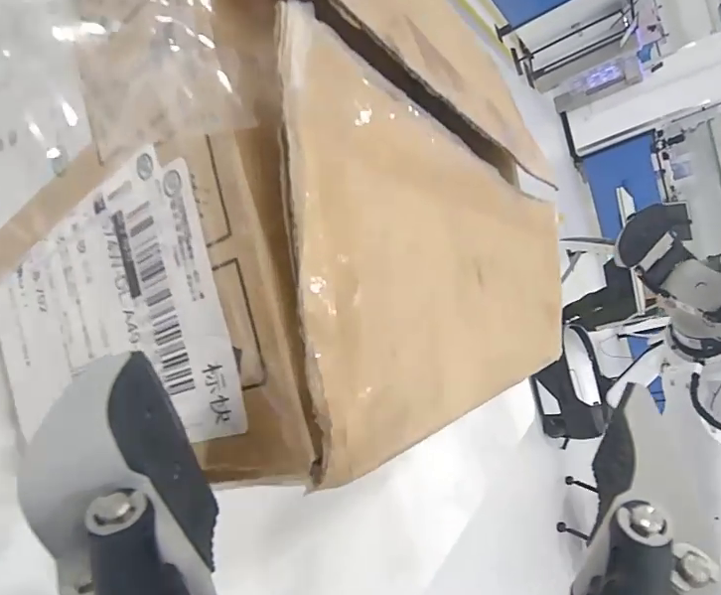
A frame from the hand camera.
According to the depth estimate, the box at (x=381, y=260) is 0.16 meters from the camera.
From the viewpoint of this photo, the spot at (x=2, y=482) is 0.20 meters away.
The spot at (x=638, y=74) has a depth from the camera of 5.39 meters.
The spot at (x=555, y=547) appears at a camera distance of 2.48 meters.
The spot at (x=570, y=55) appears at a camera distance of 4.63 meters.
